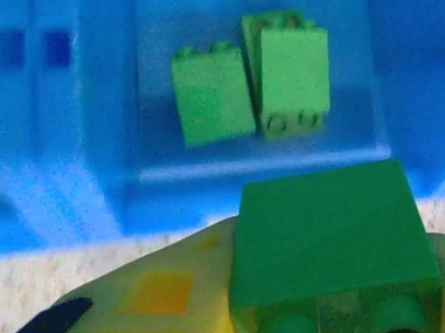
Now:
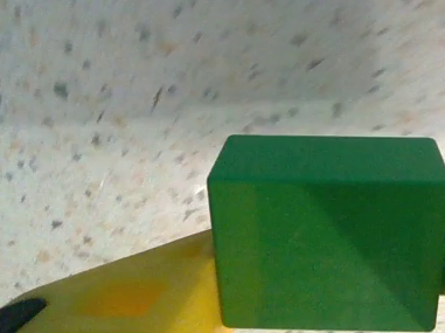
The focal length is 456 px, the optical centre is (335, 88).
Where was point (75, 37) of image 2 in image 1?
out of view
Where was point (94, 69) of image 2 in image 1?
out of view
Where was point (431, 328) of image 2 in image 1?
moved
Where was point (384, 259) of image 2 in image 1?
out of view
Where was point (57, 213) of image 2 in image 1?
out of view
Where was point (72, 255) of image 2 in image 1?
out of view
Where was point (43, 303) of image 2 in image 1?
on the gripper
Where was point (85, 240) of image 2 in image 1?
out of view
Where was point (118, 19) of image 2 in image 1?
out of view
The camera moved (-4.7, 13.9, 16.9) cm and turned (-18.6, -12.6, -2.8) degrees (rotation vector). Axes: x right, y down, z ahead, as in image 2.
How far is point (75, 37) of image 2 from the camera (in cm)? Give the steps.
Same point in image 1: out of view, so can't triangulate
Depth by eye ≈ 11.5 cm
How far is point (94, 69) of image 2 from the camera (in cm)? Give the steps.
Same point in image 1: out of view, so can't triangulate
Depth by eye ≈ 11.8 cm
